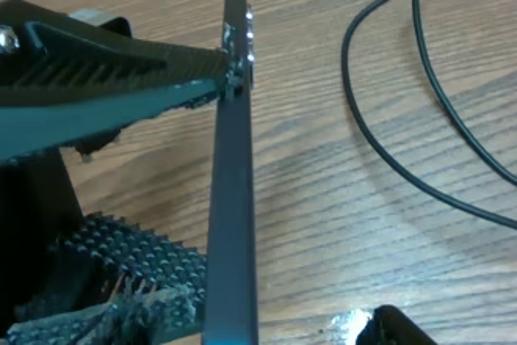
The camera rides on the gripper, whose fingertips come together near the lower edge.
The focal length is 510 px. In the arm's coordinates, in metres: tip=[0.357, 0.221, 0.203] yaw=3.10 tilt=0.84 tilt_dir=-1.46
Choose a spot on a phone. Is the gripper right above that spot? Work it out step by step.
Phone: at (226, 226)
Where the gripper would land: (265, 332)
Gap right in the picture ≈ -0.004 m
Gap up in the picture ≈ 0.016 m
Picture right, in the arm's axes = (cos(yaw), sin(yaw)) = (cos(3.10), sin(3.10)) = (-0.999, 0.042)
Picture up, in the arm's axes = (-sin(yaw), cos(yaw)) = (-0.042, -0.999)
Move = gap right × picture right + gap up × picture up = -0.004 × (-0.999, 0.042) + 0.016 × (-0.042, -0.999) = (0.003, -0.016) m
New position = tip + move = (0.357, 0.221) + (0.003, -0.016) = (0.360, 0.205) m
Length of the move = √(0.003² + (-0.016)²) = 0.016 m
Lined up (within 0.02 m)? 0.016 < 0.02, so yes
